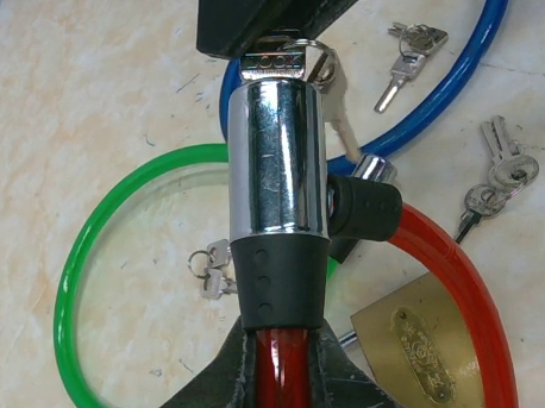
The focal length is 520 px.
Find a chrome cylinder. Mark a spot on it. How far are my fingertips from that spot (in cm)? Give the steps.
Where the fingertips would meet: pixel (286, 332), depth ≈ 14.9 cm
Chrome cylinder: pixel (276, 115), depth ≈ 11.9 cm
Forward = object depth - fingertip depth = 11.9 - 14.9 = -3.0 cm
Right of the fingertips ≈ -0.2 cm
Down from the fingertips ≈ -5.4 cm
Total distance = √(forward² + right² + down²) = √((-3.0)² + (-0.2)² + (-5.4)²) = 6.2 cm
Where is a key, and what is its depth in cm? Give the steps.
Location: (409, 63)
Edges: (380, 111), (415, 53)
Apparent span = √((415 - 380)² + (111 - 53)²) = 68 px
Physical span ≈ 3.9 cm
Distance = focal length × physical span / apparent span = 520 × 3.9 / 68 = 29.8 cm
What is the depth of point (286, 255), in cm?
11.5
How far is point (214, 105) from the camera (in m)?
0.382
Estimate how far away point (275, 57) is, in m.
0.130
